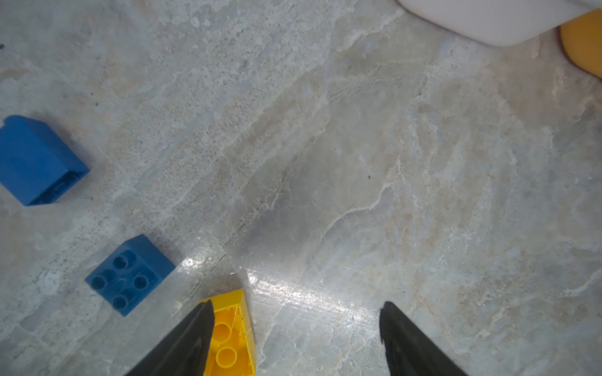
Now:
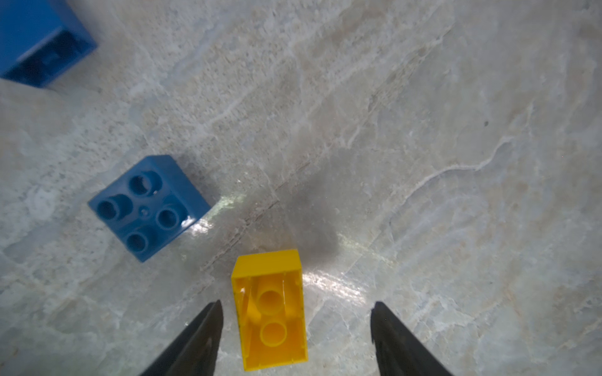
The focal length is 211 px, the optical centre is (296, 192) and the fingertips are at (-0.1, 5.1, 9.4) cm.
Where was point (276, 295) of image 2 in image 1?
[226, 327]
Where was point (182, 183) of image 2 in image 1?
[151, 253]
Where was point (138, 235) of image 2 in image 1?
[120, 297]
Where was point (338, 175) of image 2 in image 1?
[267, 229]
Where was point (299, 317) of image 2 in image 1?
[245, 343]
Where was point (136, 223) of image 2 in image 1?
[119, 288]
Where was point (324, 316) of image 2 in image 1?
[274, 339]
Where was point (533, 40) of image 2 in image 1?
[388, 119]
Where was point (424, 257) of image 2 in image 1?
[345, 279]
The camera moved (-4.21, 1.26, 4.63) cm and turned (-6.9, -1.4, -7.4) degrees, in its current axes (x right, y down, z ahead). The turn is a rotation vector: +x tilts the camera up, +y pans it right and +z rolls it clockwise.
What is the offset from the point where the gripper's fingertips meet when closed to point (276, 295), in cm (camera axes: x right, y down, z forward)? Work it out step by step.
Same point in image 1: (226, 327)
Lens distortion: small
Without the rotation = (226, 327) rotated by (6.9, 1.4, 7.4) degrees = (222, 284)
Shift in x = 222 - 276 = -54 px
Pixels from centre = 222 - 296 = -74 px
Depth = (focal length * move right - pixels from centre * move ahead) / shift = (211 * (-4.21) - (-74) * 4.63) / (-54) = (-888.31 - (-342.62)) / (-54) = -545.69 / (-54) = 10.1 cm
Right of the camera ~ -0.9 cm
Down from the camera ~ 4.6 cm
From the fingertips = (right, down, depth) - fingertips = (-0.9, 4.6, 10.1) - (-0.1, 5.1, 9.4) = (-0.8, -0.5, 0.7) cm
Is that point where the fingertips would close? maybe
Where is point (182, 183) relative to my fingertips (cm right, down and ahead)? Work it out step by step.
Same point in image 1: (151, 253)
Lens distortion: small, but non-square pixels can throw off triangulation
Depth by eye ~ 9.8 cm
Right of the camera = (x - centre x) * depth / focal length = (182 - 296) * 9.8 / 211 = -5.3 cm
Down from the camera = (y - centre y) * depth / focal length = (183 - 192) * 9.8 / 211 = -0.4 cm
From the fingertips = (right, down, depth) - fingertips = (-5.3, -0.4, 9.8) - (-0.1, 5.1, 9.4) = (-5.2, -5.5, 0.4) cm
Is that point where the fingertips would close? no
